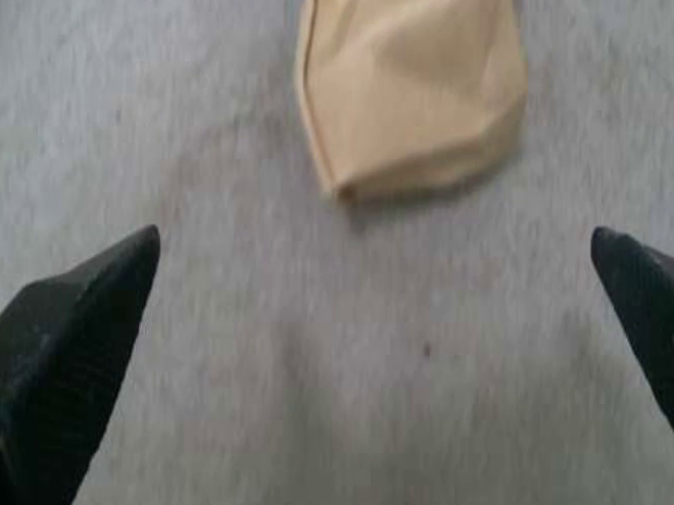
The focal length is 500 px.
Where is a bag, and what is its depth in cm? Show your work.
Position in the image: (415, 60)
Opposite edges: (299, 33), (520, 33)
Size in the image = 520 - 299 = 221 px
Physical size ≈ 7.4 cm
Depth = focal length × physical size / size in the image = 500 × 7.4 / 221 = 16.7 cm
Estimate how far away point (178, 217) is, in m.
0.18
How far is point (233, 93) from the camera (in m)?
0.19
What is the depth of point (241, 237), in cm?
17.9
